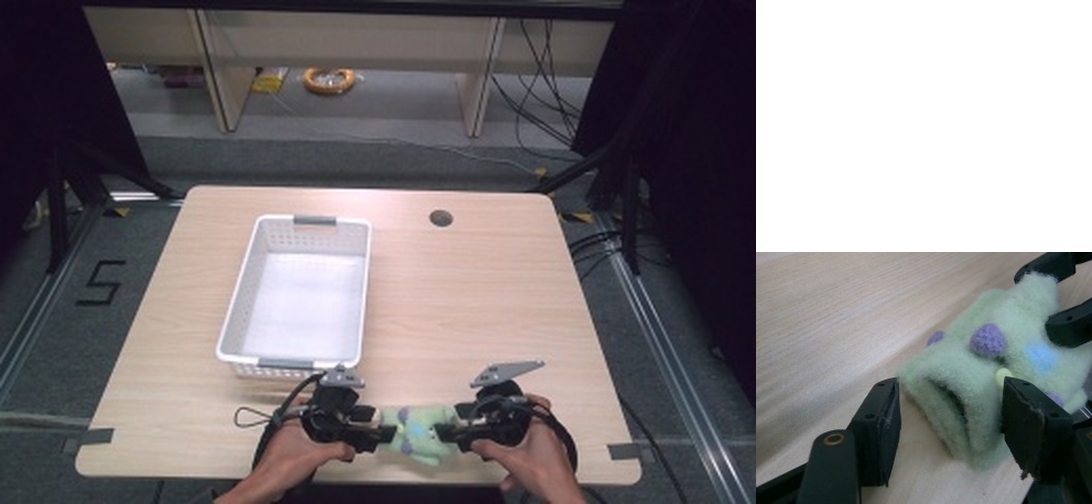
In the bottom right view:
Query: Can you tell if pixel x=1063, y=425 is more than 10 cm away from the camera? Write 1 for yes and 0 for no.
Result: 0
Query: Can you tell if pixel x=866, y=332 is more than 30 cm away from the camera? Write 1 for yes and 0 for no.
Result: 0
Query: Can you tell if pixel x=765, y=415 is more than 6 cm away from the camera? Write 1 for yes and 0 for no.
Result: 1
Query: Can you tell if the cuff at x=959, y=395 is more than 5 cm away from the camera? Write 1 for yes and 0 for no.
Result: 1
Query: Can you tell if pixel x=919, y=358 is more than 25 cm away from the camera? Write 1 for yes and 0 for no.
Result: 0
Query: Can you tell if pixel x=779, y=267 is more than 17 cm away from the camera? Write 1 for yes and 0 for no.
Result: 0
